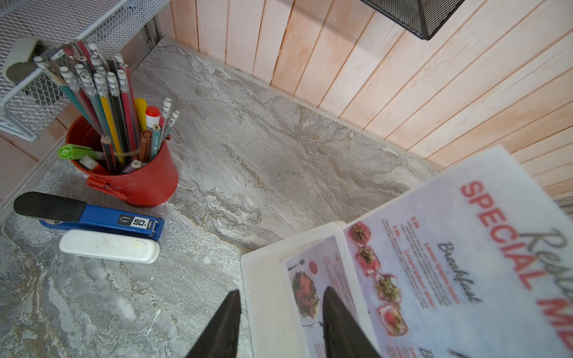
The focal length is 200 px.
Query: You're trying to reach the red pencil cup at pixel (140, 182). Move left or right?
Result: left
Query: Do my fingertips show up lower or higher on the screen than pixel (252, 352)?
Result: higher
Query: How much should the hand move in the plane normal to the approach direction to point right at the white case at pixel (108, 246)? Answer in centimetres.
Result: left: 22.1 cm, down: 9.5 cm
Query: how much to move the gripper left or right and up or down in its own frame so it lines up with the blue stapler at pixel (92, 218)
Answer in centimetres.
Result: left: 24.1 cm, down: 6.6 cm
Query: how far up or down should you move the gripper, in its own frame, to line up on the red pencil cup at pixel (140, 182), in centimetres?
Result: down: 2.3 cm
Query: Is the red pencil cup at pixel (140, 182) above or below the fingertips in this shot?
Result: above
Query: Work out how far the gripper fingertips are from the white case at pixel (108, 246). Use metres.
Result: 0.275 m
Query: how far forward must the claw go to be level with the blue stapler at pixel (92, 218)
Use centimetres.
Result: 14.7 cm
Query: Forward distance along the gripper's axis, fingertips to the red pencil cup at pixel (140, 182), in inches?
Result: 6.3 in
